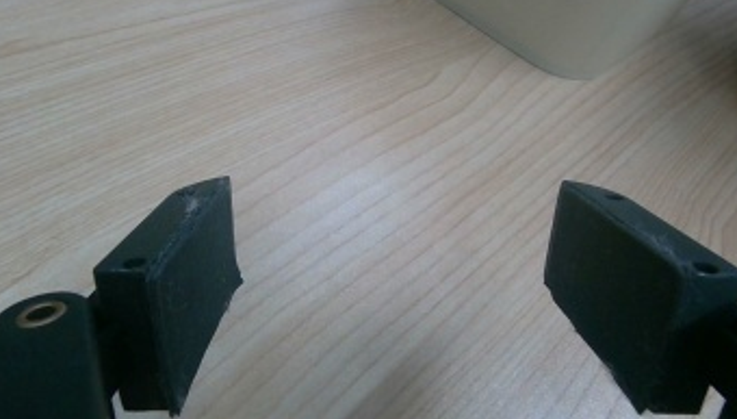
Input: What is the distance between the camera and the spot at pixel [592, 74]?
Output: I'd say 0.22 m.
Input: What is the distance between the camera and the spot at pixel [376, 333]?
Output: I'd say 0.13 m.
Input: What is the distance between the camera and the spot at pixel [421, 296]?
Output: I'd say 0.14 m.
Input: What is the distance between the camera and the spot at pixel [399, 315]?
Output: I'd say 0.14 m.
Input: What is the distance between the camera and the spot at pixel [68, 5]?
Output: I'd say 0.18 m.
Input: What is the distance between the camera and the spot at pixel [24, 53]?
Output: I'd say 0.17 m.
